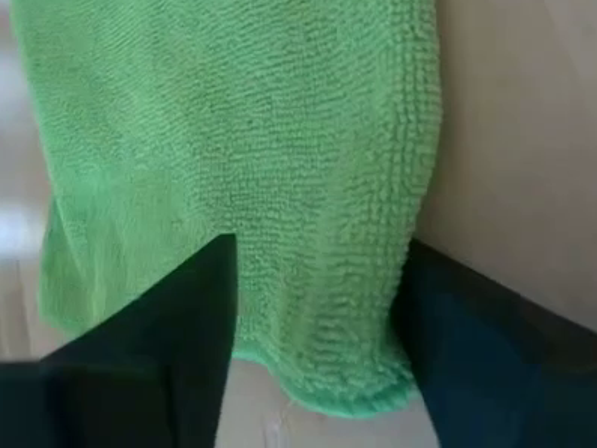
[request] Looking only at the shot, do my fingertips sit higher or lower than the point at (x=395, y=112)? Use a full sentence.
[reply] In the shot, the fingertips appear lower than the point at (x=395, y=112).
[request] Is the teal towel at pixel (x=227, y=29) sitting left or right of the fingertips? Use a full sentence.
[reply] The side of the gripper that the teal towel is on is the left.
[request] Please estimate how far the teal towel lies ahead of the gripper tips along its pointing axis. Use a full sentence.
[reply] The fingertips would draw even with the teal towel after a forward move of 3.9 centimetres.
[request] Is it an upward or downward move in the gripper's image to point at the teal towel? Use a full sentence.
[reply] To point right at the teal towel, the image-frame shift for the gripper is up.
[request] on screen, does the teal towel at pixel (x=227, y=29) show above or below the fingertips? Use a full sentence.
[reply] In the shot, the teal towel at pixel (x=227, y=29) is above the fingertips.
